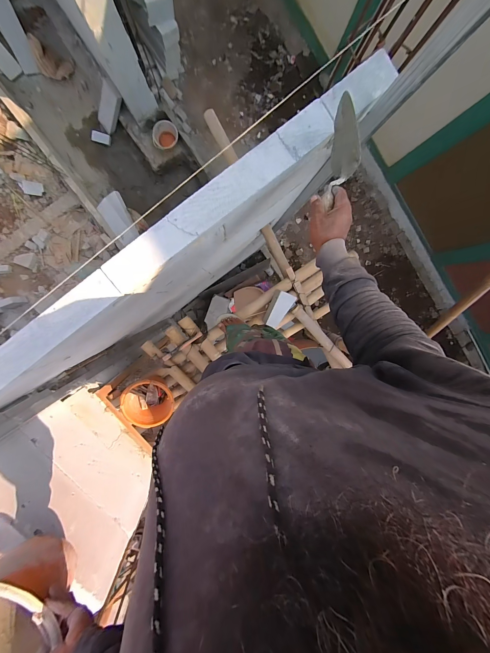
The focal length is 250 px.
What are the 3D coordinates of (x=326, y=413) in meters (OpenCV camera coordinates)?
(0.071, 0.076, 0.220)

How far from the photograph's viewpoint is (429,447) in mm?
166

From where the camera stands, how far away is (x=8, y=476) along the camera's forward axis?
2.250 ft

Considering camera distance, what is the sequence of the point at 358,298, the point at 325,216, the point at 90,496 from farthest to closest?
the point at 90,496, the point at 325,216, the point at 358,298

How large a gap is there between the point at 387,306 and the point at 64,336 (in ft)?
2.213

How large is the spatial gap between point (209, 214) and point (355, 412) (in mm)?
502

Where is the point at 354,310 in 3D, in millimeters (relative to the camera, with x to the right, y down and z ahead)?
(195, -28, 447)

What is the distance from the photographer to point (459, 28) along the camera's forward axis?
0.357m

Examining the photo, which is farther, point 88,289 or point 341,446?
point 88,289

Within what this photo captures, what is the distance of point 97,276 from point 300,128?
554 mm

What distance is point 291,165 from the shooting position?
569mm

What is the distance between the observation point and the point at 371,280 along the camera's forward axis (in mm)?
463

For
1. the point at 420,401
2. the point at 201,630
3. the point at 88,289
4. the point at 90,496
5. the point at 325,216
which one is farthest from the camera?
the point at 90,496

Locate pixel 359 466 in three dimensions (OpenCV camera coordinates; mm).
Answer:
(78, 95, 171)

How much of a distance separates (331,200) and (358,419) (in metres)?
0.480

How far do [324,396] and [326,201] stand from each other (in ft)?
1.479

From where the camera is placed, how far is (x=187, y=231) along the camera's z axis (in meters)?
0.563

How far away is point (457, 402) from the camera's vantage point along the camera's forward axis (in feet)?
0.639

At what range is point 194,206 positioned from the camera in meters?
0.553

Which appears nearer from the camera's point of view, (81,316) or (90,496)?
(81,316)

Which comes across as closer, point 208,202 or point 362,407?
point 362,407

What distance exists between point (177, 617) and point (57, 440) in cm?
97.2

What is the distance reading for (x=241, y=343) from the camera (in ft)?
2.205
